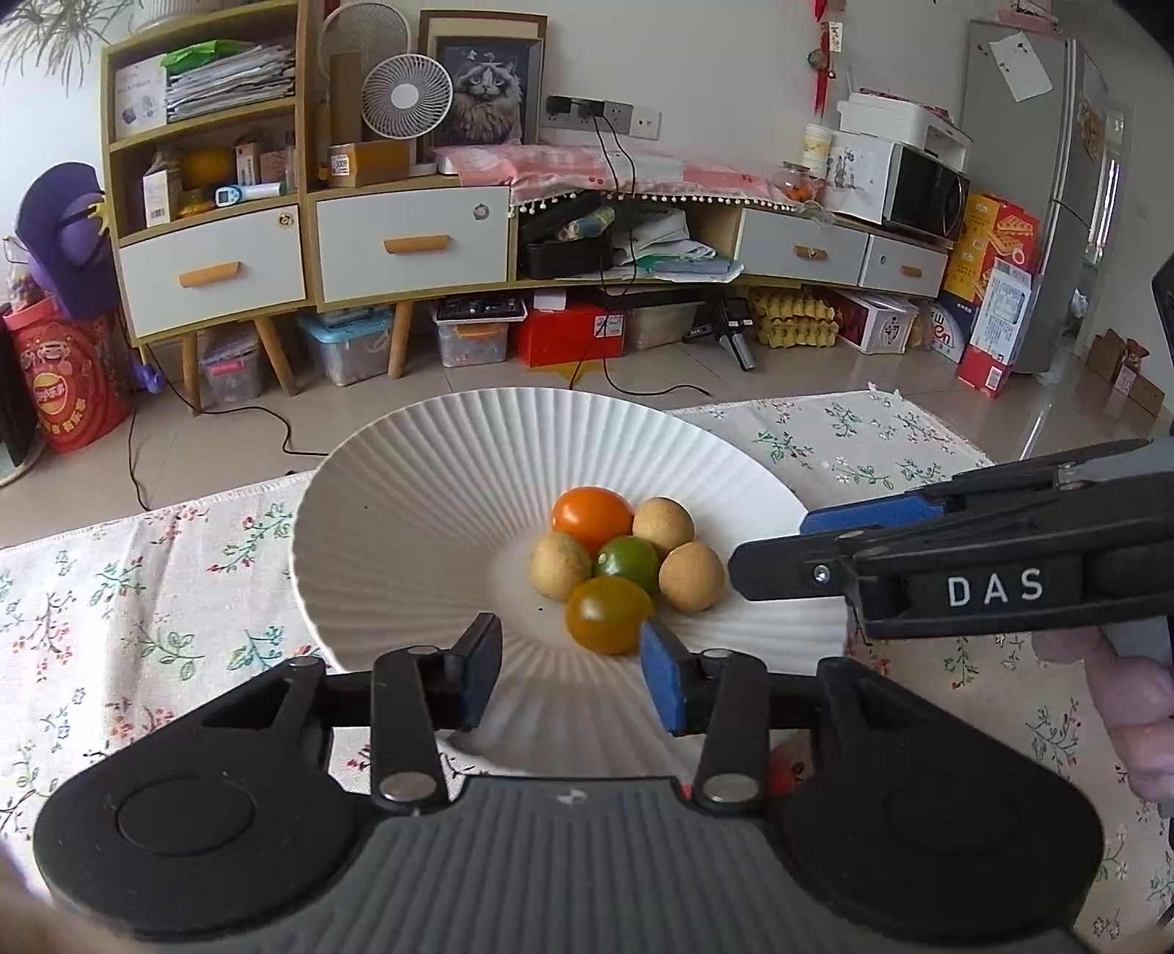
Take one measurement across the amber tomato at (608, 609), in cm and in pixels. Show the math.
Physical size ~ 2.8 cm
Opposite edges: (589, 650), (624, 578)
Size in the image = sqrt((624 - 589)**2 + (650 - 578)**2) = 80 px
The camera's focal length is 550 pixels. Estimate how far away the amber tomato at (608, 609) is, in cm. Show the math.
Depth = focal length * physical size / size in the image = 550 * 2.8 / 80 = 19.2 cm
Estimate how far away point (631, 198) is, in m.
1.007
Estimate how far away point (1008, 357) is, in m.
1.260
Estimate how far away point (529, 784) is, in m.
0.059
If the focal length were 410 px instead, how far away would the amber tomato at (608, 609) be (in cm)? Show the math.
Depth = focal length * physical size / size in the image = 410 * 2.8 / 80 = 14.3 cm
